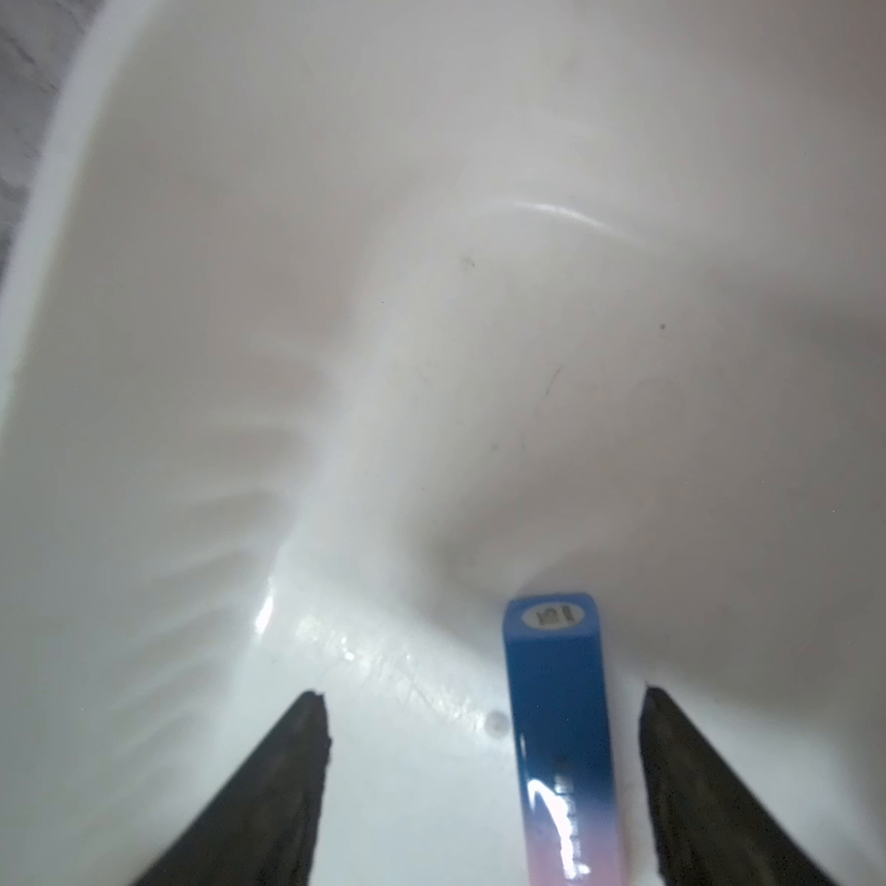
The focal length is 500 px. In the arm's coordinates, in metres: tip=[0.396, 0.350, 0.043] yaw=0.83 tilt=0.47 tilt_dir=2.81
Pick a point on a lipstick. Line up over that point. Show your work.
Lipstick: pixel (566, 736)
Going straight down, the gripper lands at: (508, 662)
Error right in the image ≈ 0.015 m
Error up in the image ≈ -0.001 m
Image right, in the arm's axes = (cos(yaw), sin(yaw)) = (cos(0.83), sin(0.83)) = (0.675, 0.738)
Image up, in the arm's axes = (-sin(yaw), cos(yaw)) = (-0.738, 0.675)
Move = error right * image right + error up * image up = 0.015 * (0.675, 0.738) + (-0.001) * (-0.738, 0.675) = (0.011, 0.010) m
Target = tip + move = (0.396, 0.350) + (0.011, 0.010) = (0.407, 0.360) m
Distance to move = sqrt(0.011^2 + 0.010^2) = 0.015 m
Lined up to begin with (within 0.02 m)? 0.015 < 0.02, so yes
